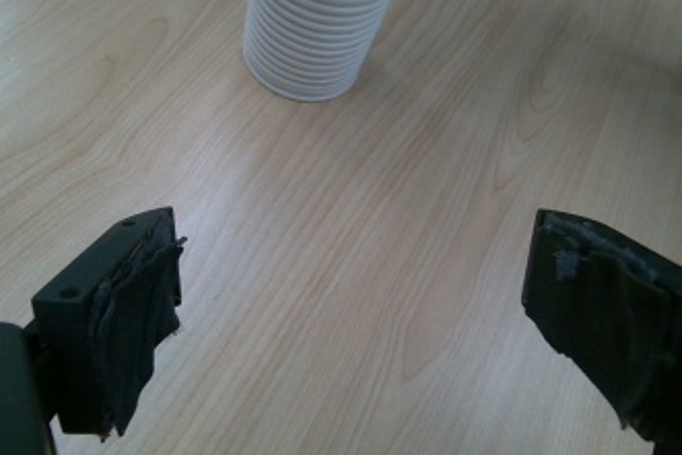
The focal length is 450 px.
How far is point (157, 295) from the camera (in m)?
0.088
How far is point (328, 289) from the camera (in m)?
0.220
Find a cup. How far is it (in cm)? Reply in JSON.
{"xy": [314, 17], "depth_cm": 20.9}
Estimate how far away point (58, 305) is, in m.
0.064
